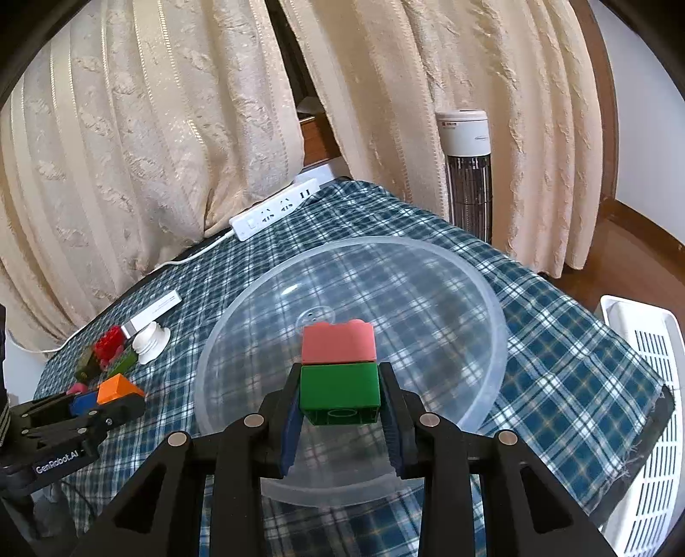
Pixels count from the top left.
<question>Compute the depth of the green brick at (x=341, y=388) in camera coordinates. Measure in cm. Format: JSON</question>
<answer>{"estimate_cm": 10.0}</answer>
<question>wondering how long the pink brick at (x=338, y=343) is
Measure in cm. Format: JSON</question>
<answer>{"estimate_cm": 3.2}</answer>
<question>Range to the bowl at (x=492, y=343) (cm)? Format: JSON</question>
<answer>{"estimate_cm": 12.8}</answer>
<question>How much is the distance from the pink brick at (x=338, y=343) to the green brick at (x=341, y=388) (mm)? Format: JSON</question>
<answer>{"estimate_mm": 20}</answer>
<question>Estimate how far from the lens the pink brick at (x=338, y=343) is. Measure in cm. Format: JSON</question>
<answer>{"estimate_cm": 11.2}</answer>
